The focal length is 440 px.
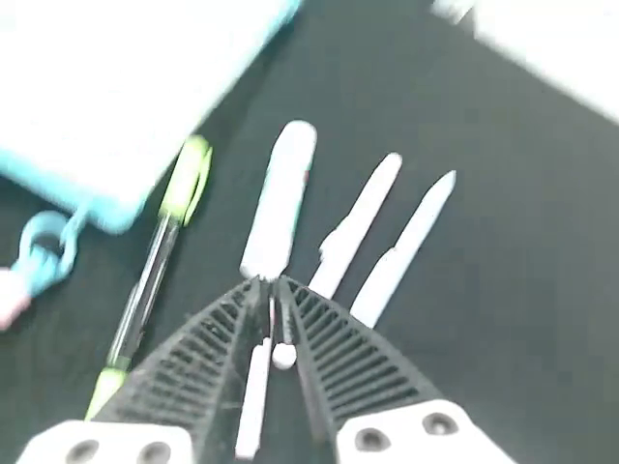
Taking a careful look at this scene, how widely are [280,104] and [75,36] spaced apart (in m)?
0.118

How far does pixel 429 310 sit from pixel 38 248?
0.198 metres

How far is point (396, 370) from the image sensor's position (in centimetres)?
9.3

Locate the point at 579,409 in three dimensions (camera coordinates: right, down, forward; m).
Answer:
(0.165, 0.110, 0.263)

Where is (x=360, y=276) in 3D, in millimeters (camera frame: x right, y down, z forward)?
(31, 28, 242)

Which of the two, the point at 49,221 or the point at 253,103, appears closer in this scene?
the point at 49,221

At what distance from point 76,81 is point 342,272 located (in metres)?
0.170

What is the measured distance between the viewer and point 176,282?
0.201m

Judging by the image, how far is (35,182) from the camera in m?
0.195

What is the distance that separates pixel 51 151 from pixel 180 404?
163mm

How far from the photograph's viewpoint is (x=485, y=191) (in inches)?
12.46

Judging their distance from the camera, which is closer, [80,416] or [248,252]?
[80,416]

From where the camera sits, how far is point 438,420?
0.080 meters

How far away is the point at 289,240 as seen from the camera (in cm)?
22.9

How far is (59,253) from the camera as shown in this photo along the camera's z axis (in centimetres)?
18.7

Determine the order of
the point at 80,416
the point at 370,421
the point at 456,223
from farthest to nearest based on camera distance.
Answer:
the point at 456,223 > the point at 80,416 > the point at 370,421

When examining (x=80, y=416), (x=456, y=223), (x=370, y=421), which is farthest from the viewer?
(x=456, y=223)

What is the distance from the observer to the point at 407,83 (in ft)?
1.107

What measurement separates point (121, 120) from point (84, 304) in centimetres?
9.7

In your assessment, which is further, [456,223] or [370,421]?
[456,223]

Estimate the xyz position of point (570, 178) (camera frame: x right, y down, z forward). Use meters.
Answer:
(0.208, -0.037, 0.344)

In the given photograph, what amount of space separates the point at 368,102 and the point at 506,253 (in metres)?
0.140

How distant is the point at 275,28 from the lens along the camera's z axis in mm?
303
